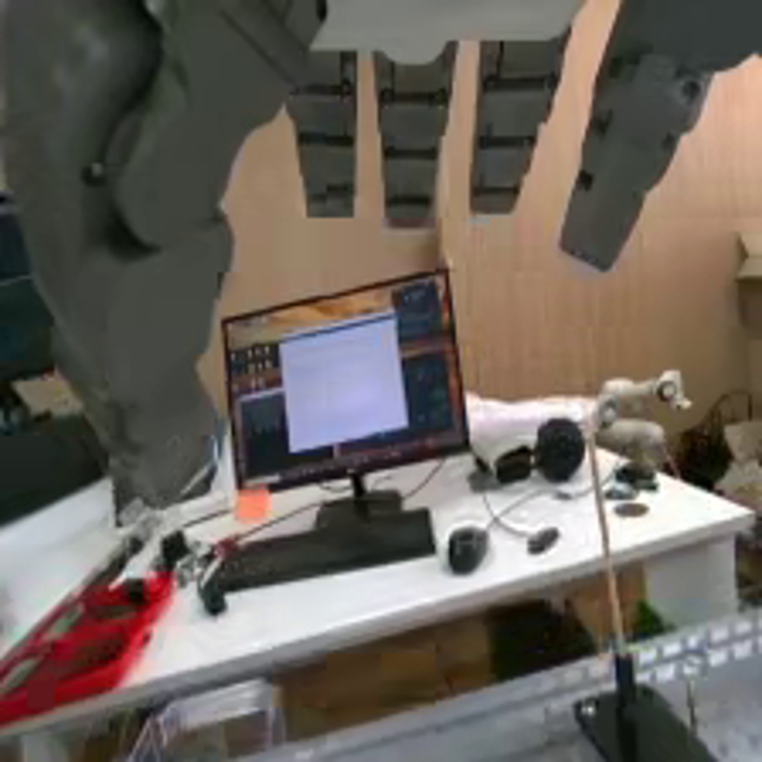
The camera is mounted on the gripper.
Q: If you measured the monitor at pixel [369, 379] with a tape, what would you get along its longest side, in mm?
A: I'd put the monitor at pixel [369, 379] at 524 millimeters.
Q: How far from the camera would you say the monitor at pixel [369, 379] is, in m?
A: Somewhere near 1.06 meters.
